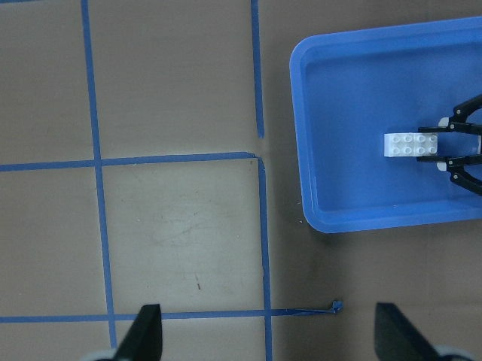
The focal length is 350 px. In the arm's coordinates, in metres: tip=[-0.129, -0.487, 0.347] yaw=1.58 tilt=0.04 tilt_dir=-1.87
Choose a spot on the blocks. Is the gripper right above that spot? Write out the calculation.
Blocks: pixel (410, 144)
Where the gripper would land: (261, 198)
Offset right in the picture ≈ 0.204 m
Offset up in the picture ≈ 0.078 m
Picture right, in the arm's axes = (cos(yaw), sin(yaw)) = (cos(1.58), sin(1.58)) = (-0.009, 1.000)
Picture up, in the arm's axes = (-sin(yaw), cos(yaw)) = (-1.000, -0.009)
Move = offset right × picture right + offset up × picture up = 0.204 × (-0.009, 1.000) + 0.078 × (-1.000, -0.009) = (-0.080, 0.203) m
Target = tip + move = (-0.129, -0.487) + (-0.080, 0.203) = (-0.209, -0.284) m
Distance to move = √((-0.080)² + 0.203²) = 0.218 m
Lined up (within 0.02 m)? 0.218 ≥ 0.02, so no
